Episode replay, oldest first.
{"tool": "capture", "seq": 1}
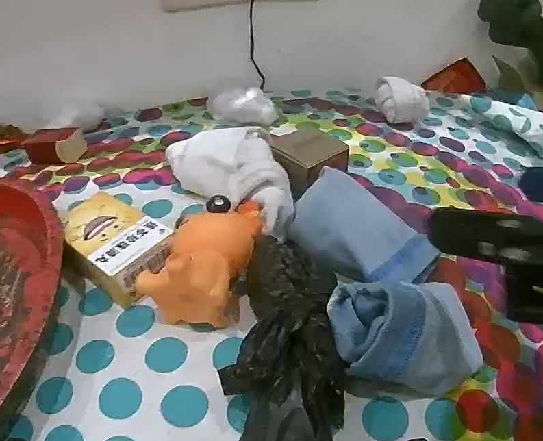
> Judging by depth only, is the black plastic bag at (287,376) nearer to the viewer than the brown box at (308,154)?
yes
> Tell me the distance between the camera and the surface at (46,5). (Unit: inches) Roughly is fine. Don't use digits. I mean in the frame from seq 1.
fifteen inches
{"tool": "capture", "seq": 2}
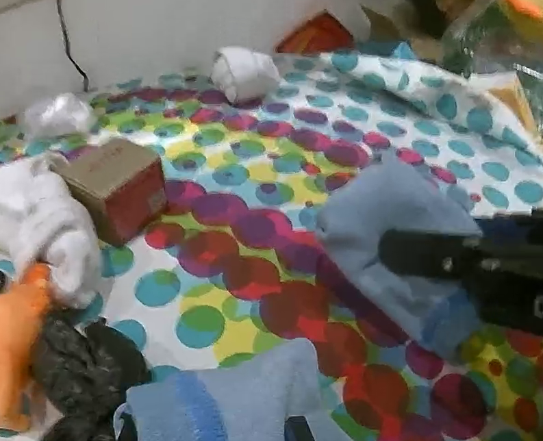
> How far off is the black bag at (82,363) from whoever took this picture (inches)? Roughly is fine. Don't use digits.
six inches
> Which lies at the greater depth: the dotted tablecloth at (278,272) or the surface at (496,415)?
the dotted tablecloth at (278,272)
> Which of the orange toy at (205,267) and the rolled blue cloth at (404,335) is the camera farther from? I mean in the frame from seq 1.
the orange toy
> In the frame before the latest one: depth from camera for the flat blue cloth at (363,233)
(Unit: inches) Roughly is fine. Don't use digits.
nine inches
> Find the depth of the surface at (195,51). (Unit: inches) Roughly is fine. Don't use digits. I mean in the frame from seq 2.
fifteen inches
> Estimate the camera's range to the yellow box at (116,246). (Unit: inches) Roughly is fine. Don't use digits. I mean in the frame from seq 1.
ten inches
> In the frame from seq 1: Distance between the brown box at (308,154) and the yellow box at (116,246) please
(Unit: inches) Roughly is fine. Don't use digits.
six inches
